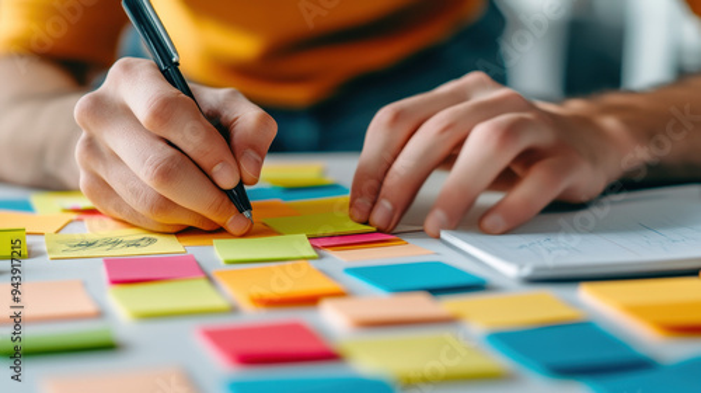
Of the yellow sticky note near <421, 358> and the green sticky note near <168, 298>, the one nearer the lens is the yellow sticky note.
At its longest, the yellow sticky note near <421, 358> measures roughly 3.2 in.
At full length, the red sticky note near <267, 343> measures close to 2.6 in.
